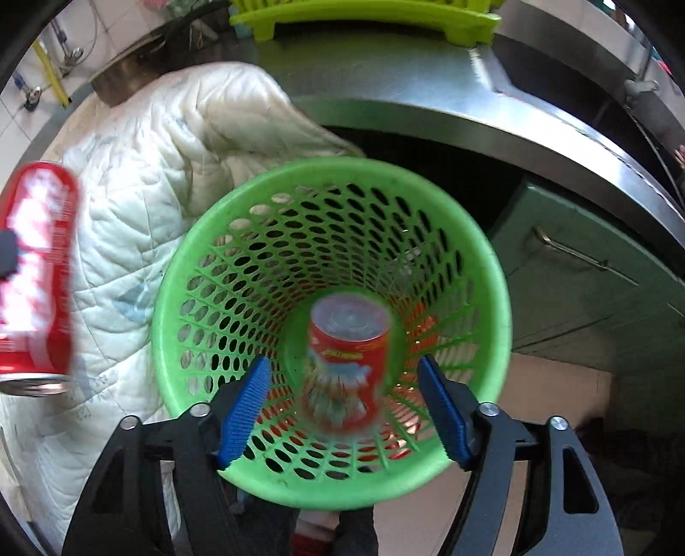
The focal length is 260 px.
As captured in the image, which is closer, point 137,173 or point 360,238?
point 137,173

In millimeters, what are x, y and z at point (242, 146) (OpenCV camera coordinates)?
(-103, -151, 231)

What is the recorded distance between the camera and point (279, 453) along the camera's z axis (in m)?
0.185

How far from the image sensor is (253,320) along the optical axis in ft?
1.031

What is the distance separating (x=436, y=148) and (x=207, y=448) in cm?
25.5

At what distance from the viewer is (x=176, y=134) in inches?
6.88

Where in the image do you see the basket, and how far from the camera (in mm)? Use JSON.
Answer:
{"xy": [180, 274], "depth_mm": 197}

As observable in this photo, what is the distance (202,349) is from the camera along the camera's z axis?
0.217 meters

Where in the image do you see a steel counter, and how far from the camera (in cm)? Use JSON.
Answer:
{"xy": [407, 81], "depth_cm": 16.4}

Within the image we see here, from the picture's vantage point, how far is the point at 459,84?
0.529 feet

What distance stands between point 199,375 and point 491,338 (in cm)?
23.1

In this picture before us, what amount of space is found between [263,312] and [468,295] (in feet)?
0.797

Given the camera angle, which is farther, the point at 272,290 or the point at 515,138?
the point at 272,290

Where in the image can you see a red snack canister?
(347, 364)

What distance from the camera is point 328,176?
221mm

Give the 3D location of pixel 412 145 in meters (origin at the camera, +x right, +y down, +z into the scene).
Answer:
(0.063, -0.131, 0.205)

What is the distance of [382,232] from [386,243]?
0.051ft

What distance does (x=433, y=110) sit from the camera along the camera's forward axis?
5.89 inches

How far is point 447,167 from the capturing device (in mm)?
219

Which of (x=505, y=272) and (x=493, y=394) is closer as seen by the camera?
(x=493, y=394)
